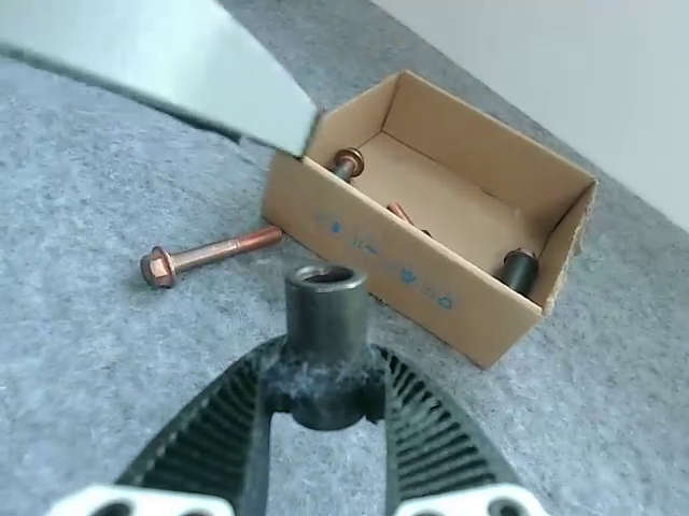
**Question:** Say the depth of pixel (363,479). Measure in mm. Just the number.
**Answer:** 198

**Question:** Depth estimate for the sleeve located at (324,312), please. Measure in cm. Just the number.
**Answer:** 10.3

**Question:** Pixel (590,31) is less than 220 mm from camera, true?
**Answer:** No.

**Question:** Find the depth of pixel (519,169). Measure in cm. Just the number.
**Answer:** 33.6

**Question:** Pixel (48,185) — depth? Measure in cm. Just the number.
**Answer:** 25.4

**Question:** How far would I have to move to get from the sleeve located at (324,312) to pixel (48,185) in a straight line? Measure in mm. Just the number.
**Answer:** 221

